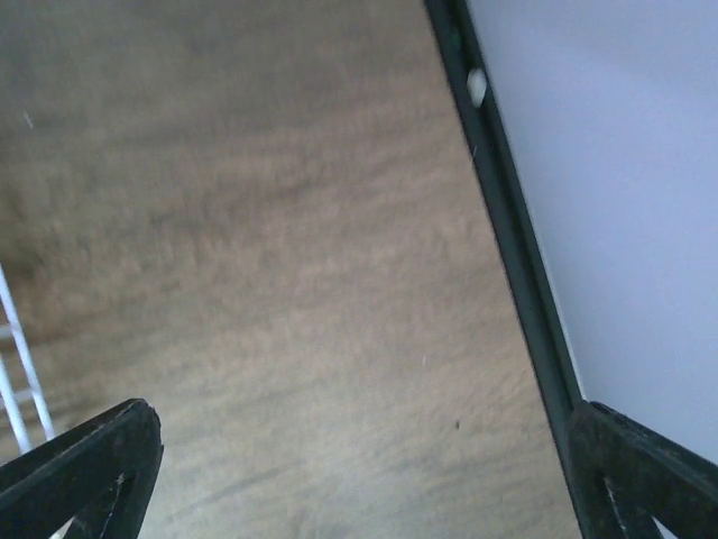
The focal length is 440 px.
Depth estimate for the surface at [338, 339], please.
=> 9.9 inches
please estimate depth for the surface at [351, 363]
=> 10.0 inches
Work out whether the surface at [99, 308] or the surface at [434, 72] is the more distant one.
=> The surface at [434, 72]
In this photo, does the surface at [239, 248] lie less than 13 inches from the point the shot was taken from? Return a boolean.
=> True
